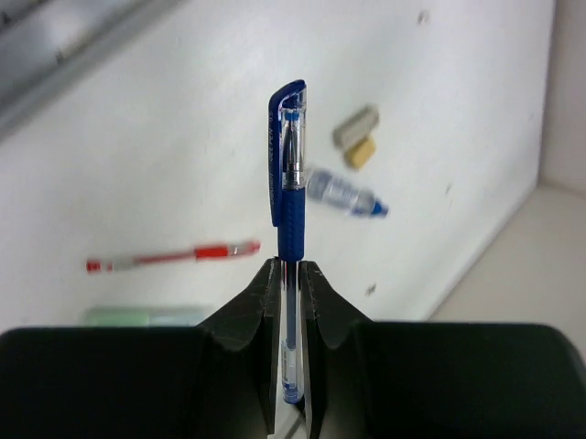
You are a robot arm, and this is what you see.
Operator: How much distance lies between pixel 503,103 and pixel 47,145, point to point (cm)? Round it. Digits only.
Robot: 60
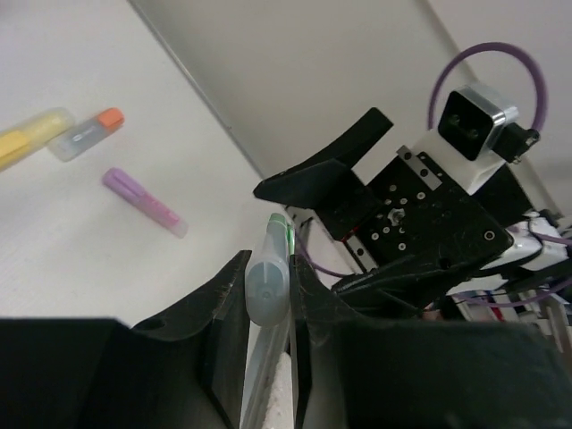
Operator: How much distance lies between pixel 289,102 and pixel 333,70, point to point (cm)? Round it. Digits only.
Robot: 11
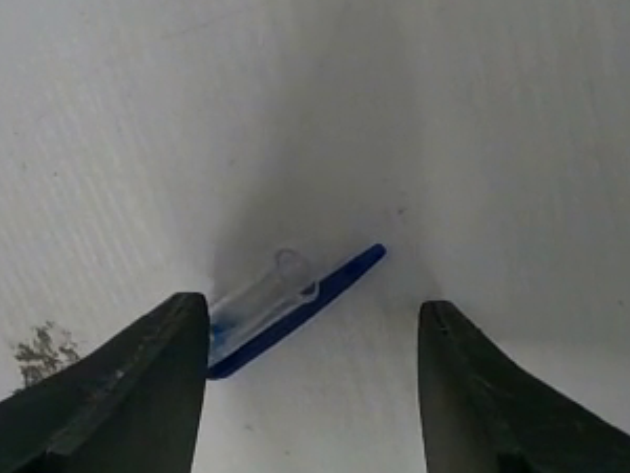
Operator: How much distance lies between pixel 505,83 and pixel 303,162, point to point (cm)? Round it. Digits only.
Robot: 4
